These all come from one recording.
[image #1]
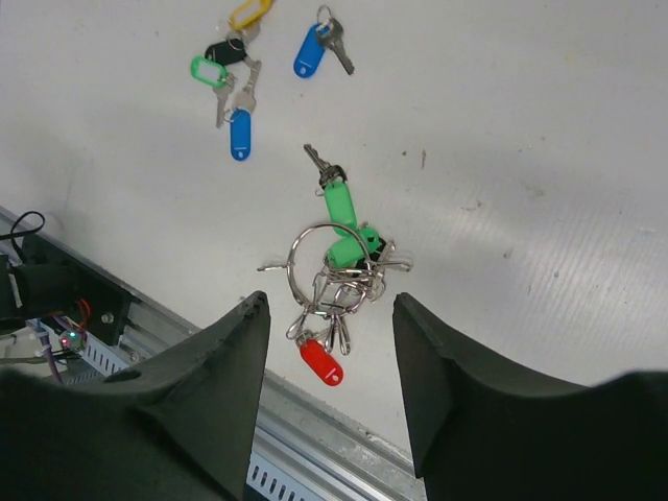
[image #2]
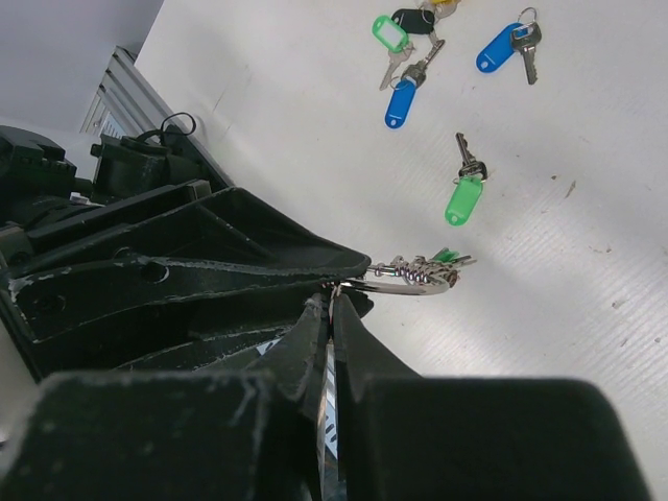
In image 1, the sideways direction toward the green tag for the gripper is left.
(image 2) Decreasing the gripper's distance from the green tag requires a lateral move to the right.
